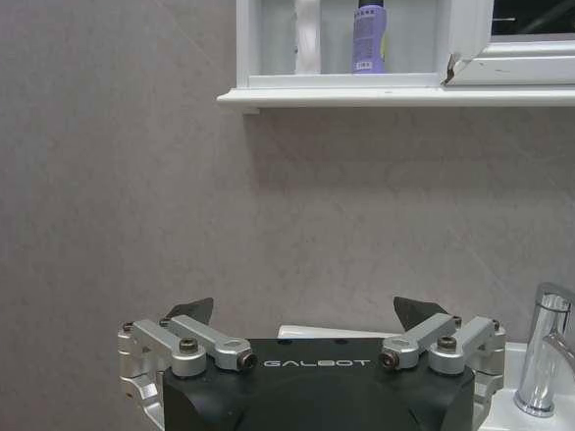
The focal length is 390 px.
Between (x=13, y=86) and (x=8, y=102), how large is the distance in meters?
0.031

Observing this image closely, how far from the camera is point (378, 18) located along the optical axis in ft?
1.692

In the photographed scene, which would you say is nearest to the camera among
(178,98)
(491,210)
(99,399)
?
(491,210)

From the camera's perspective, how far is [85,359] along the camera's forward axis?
76.4 cm

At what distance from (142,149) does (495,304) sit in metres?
0.650

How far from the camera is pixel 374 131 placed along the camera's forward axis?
0.608 metres

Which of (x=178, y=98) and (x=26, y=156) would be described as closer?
(x=178, y=98)

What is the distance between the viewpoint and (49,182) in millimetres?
715

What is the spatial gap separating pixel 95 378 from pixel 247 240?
1.445 ft

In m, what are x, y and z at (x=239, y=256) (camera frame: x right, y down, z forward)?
(-0.083, 0.073, 0.677)

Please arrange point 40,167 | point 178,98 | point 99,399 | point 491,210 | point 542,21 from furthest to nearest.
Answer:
point 99,399 > point 40,167 > point 178,98 > point 491,210 > point 542,21

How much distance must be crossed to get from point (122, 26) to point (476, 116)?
598 mm

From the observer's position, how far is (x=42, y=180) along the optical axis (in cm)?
71.7

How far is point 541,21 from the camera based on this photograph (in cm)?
49.6

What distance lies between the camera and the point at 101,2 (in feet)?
2.128

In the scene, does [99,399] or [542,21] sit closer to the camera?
[542,21]

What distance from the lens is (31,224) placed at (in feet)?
2.411

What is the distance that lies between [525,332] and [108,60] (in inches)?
32.97

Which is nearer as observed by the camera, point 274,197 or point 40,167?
point 274,197

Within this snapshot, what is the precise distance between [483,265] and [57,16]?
32.97 inches

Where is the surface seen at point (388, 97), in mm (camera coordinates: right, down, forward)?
(127, -148, 485)

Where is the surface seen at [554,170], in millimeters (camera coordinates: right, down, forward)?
(403, -68, 577)

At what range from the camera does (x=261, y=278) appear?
0.676 meters
